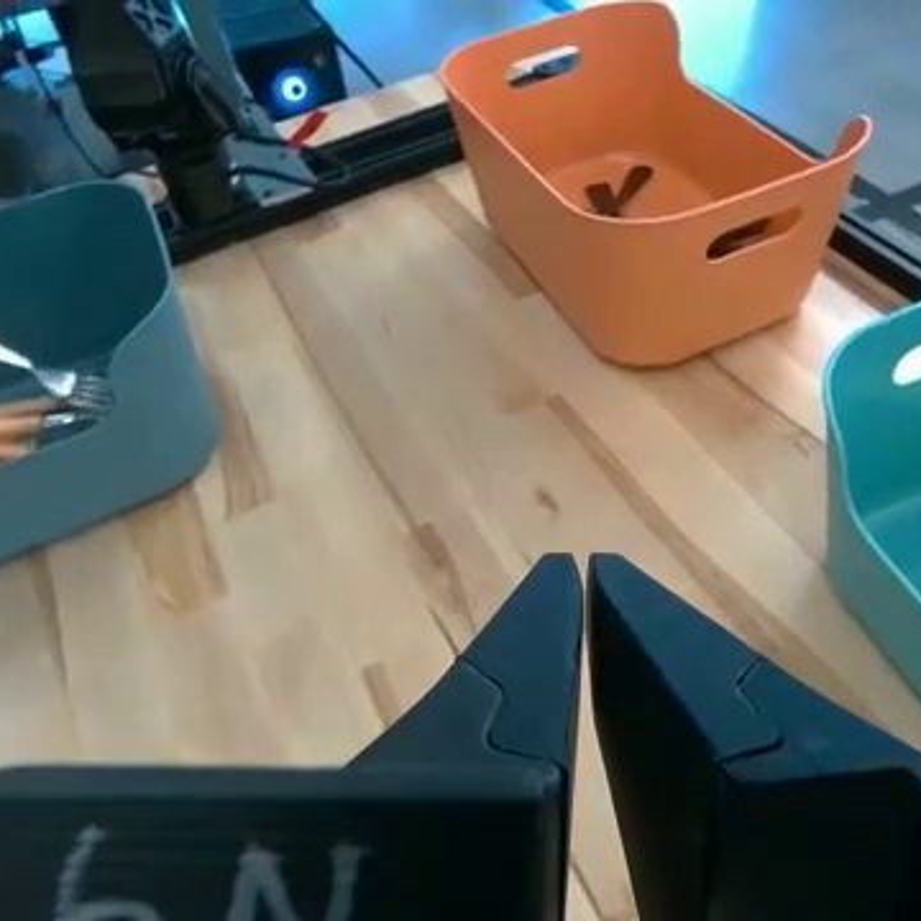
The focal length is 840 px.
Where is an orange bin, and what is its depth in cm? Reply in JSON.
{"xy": [671, 277], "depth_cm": 45.1}
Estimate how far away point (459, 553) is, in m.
0.44
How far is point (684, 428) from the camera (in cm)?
48.1
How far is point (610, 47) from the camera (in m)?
0.63
